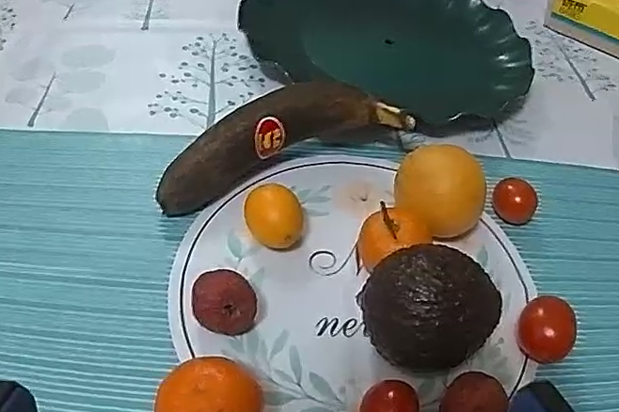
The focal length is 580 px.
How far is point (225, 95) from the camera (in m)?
0.404
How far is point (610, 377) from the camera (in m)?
0.273
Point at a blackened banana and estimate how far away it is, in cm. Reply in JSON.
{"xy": [261, 144], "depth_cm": 33.2}
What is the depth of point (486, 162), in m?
0.377
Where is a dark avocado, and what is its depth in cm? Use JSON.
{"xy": [430, 309], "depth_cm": 24.1}
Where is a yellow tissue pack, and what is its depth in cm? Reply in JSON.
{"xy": [609, 1], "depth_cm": 46.5}
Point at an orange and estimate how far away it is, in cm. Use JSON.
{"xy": [209, 406], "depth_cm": 22.3}
